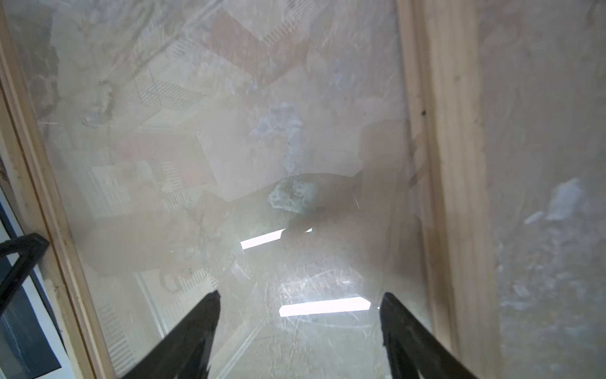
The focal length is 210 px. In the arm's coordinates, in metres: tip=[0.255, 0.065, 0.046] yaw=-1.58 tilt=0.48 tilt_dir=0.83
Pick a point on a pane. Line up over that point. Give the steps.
Pane: pixel (222, 116)
Where the gripper would land: (317, 272)
Error right in the picture ~ -0.059 m
Error up in the picture ~ 0.084 m
Picture right, in the arm's axes = (cos(yaw), sin(yaw)) = (cos(-1.58), sin(-1.58)) = (-0.009, -1.000)
Picture up, in the arm's axes = (-sin(yaw), cos(yaw)) = (1.000, -0.009)
Move = error right * picture right + error up * picture up = -0.059 * (-0.009, -1.000) + 0.084 * (1.000, -0.009) = (0.085, 0.058) m
Goal = tip + move = (0.255, 0.065) + (0.085, 0.058) = (0.340, 0.123) m
Distance to move = sqrt(0.085**2 + 0.058**2) = 0.103 m
Already lined up (within 0.02 m)? 0.103 >= 0.02, so no
